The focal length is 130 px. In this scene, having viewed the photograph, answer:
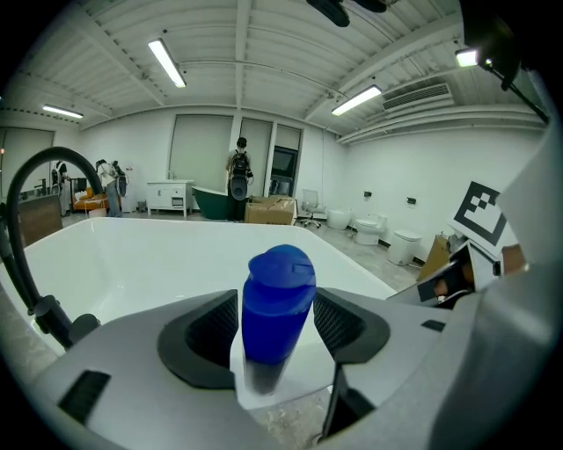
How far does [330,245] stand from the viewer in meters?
0.549

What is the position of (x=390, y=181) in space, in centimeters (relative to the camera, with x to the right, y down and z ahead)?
(242.1, -101.2, 229.0)

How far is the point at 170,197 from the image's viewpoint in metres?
2.386

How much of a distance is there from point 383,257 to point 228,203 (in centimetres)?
305.9

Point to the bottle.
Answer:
(278, 307)

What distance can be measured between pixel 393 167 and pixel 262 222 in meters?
2.970

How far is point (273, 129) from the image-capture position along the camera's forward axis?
2.984m

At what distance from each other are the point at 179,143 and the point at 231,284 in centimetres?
381.1

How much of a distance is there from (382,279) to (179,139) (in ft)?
15.900

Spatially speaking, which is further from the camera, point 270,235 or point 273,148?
point 273,148

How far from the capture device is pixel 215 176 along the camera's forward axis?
3.039 m

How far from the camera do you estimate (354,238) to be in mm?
2638

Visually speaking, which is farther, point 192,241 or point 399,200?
point 399,200

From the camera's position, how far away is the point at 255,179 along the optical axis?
3.336 meters

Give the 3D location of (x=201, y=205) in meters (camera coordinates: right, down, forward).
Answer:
(-1.564, -0.477, 2.513)

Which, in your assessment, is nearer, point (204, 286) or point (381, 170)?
point (204, 286)

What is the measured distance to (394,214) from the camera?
223.5 cm

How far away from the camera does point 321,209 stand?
3170mm
